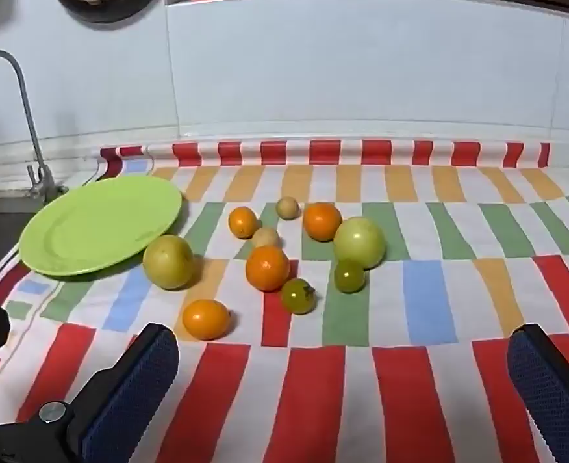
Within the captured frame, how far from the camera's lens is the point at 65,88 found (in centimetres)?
58.1

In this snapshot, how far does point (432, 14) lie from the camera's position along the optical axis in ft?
1.510

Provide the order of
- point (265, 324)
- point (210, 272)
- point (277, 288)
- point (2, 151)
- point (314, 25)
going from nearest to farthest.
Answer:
1. point (265, 324)
2. point (277, 288)
3. point (210, 272)
4. point (314, 25)
5. point (2, 151)

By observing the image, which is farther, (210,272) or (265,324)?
(210,272)

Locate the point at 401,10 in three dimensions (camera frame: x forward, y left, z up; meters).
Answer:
(0.465, -0.150, 0.298)

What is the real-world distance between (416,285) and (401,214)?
12.4cm

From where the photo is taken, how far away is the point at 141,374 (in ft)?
0.289

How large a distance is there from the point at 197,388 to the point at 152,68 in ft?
1.546

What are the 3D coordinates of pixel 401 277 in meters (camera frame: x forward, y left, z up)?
(0.360, -0.107, -0.044)

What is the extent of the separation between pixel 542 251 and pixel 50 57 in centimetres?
77.1

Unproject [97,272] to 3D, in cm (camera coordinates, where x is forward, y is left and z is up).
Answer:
(39.9, 20.3, -4.6)

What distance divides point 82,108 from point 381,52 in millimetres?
491

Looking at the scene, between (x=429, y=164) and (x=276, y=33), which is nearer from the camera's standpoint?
(x=276, y=33)

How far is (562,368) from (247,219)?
0.372 metres

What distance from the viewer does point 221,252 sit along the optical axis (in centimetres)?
41.7

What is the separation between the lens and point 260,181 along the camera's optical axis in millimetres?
549

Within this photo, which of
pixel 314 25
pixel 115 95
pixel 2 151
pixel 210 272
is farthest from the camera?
pixel 2 151

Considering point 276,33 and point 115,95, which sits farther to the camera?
point 115,95

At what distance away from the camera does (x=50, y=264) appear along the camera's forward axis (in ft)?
1.289

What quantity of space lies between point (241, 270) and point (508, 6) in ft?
1.642

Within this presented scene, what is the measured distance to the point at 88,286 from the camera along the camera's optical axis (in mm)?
379

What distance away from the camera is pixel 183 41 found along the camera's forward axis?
52.4 cm

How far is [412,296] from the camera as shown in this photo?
33.9 cm
